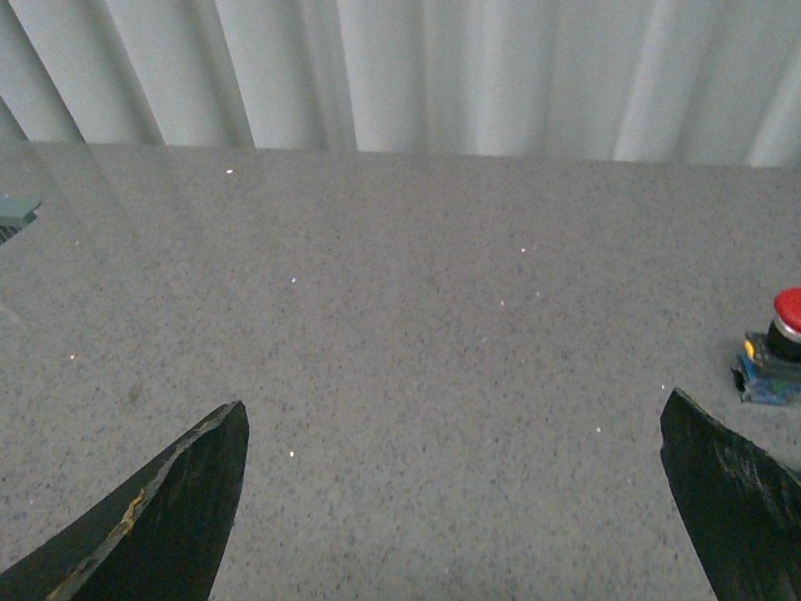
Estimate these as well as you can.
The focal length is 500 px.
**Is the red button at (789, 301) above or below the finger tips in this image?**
above

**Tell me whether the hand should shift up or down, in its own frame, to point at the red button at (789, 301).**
down

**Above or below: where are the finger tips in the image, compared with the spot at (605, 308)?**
below

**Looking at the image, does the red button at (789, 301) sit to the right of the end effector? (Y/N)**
Y

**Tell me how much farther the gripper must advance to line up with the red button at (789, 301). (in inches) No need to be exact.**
around 7 inches

